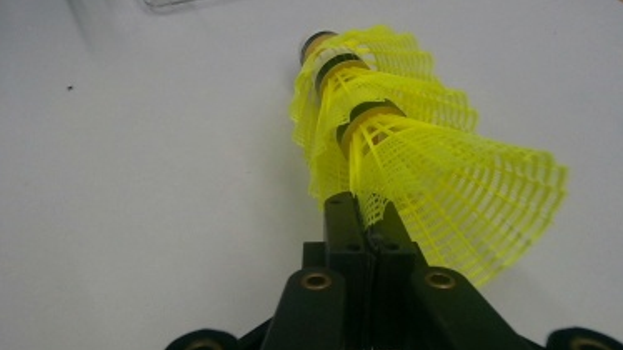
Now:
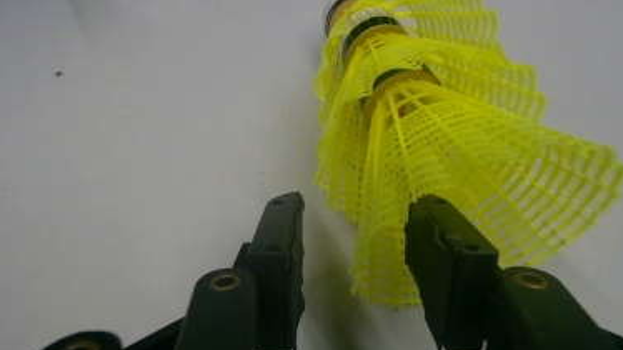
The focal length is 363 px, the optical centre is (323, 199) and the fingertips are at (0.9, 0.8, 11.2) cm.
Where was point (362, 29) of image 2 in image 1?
[331, 64]
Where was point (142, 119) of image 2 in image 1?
[145, 128]
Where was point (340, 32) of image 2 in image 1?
[313, 67]
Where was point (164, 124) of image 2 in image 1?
[164, 132]
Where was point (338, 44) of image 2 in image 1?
[311, 75]
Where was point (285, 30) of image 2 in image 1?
[266, 58]
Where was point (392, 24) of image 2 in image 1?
[355, 59]
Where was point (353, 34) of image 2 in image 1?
[324, 68]
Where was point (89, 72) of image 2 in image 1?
[97, 87]
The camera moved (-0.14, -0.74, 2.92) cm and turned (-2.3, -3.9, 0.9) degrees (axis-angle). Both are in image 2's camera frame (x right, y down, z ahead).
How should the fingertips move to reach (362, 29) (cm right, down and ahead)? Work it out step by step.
Same point in image 1: (331, 64)
Lens distortion: small
With the camera's turn undone = (331, 64) rotated by (2.3, 3.9, -0.9) degrees = (354, 46)
Shift in y = 46 - 29 = 17 px
Pixels from centre = 46 - 199 = -153 px
Depth = (focal length × move down - pixels from centre × move ahead) / shift = (363 × (-0.74) - (-153) × 2.92) / 17 = (-268.62 - (-446.76)) / 17 = 178.14 / 17 = 10.5 cm
Right of the camera = (x - centre x) × depth / focal length = (362 - 323) × 10.5 / 363 = 1.1 cm
Down from the camera = (y - centre y) × depth / focal length = (29 - 199) × 10.5 / 363 = -4.9 cm
Offset = (right, down, depth) - fingertips = (1.1, -4.9, 10.5) - (0.9, 0.8, 11.2) = (0.2, -5.7, -0.7) cm
Would closing now pinch that exact spot? no
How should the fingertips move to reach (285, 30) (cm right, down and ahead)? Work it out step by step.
Same point in image 1: (266, 58)
Lens distortion: small, but the parallax is too slight for a reliable depth
Estimated depth ≈ 17.5 cm
Right of the camera = (x - centre x) × depth / focal length = (285 - 323) × 17.5 / 363 = -1.8 cm
Down from the camera = (y - centre y) × depth / focal length = (30 - 199) × 17.5 / 363 = -8.1 cm
Offset = (right, down, depth) - fingertips = (-1.8, -8.1, 17.5) - (0.9, 0.8, 11.2) = (-2.7, -8.9, 6.3) cm
Would closing now pinch that exact spot? no
